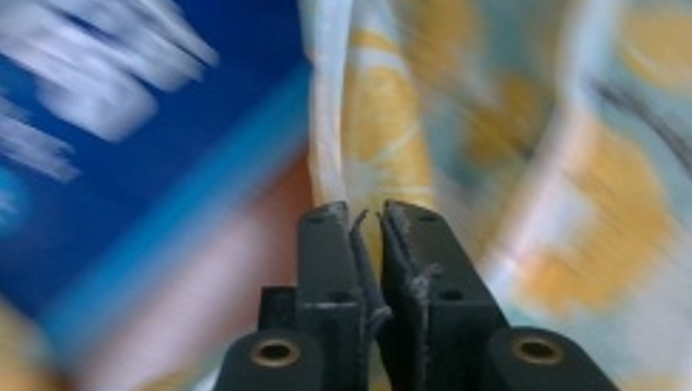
I'd like the distance from the camera to the point at (199, 213). 5.4in
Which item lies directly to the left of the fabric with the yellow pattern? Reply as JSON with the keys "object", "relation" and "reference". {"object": "blue pack", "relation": "next to, on the left of", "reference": "yellow-patterned fabric"}
quick q: the blue pack near (100, 83) under 3in from the cam? (Y/N) N
Determine whether the point at (43, 89) or the point at (321, 389) is closer to the camera. the point at (321, 389)
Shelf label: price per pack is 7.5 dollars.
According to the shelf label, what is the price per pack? 7.5 dollars
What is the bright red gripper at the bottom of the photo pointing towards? The gripper is black, not red; it points towards the patterned fabric.
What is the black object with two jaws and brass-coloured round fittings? A robot gripper
Camera distance of the point at (299, 383)? 2.5in
